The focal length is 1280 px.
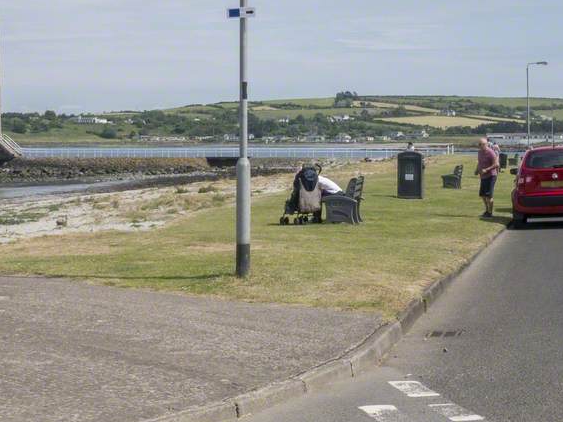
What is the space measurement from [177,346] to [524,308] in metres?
4.65

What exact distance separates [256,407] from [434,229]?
1577cm

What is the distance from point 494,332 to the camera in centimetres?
1189

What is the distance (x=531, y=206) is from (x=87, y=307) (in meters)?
15.8

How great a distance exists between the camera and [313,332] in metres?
11.2

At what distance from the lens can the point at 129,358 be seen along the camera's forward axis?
984 centimetres

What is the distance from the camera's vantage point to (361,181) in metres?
27.6

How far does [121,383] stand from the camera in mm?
8880

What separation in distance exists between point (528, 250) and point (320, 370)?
12.3 metres

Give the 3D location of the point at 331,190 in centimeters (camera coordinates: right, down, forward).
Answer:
(99, -40, 2523)

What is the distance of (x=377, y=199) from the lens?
34.8m

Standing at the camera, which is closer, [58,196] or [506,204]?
[506,204]

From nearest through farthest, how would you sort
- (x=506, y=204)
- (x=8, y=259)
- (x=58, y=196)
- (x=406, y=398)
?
(x=406, y=398) → (x=8, y=259) → (x=506, y=204) → (x=58, y=196)

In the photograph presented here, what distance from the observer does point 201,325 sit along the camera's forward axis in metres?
11.5

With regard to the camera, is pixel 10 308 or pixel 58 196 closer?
pixel 10 308

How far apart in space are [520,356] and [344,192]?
53.1 ft

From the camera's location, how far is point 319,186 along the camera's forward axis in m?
25.0

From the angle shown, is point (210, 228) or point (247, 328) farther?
point (210, 228)

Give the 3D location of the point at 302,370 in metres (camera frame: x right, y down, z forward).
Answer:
(0.15, 1.18, 9.47)

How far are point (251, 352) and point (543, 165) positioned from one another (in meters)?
17.6

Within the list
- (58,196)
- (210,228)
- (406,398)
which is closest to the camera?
(406,398)

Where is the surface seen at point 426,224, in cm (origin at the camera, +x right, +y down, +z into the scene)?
(285, 26, 2517)

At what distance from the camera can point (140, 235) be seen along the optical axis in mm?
23016
